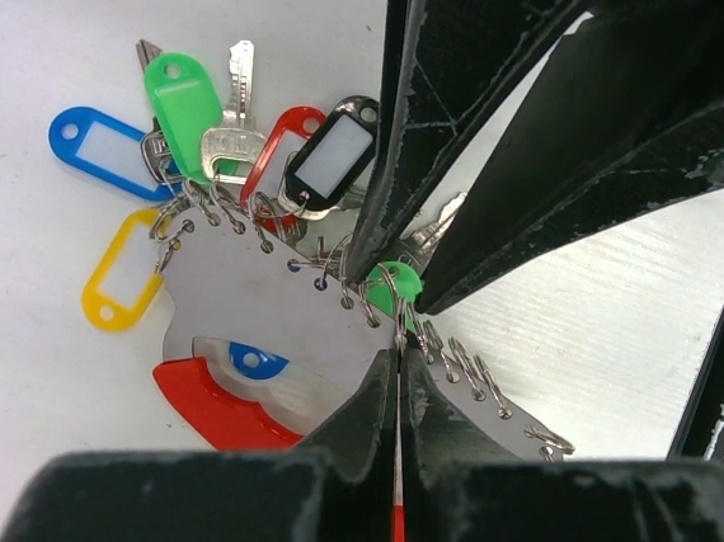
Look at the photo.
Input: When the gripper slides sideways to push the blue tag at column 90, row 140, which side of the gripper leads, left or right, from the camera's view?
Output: left
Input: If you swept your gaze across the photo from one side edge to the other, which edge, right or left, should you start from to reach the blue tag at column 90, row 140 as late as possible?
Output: right
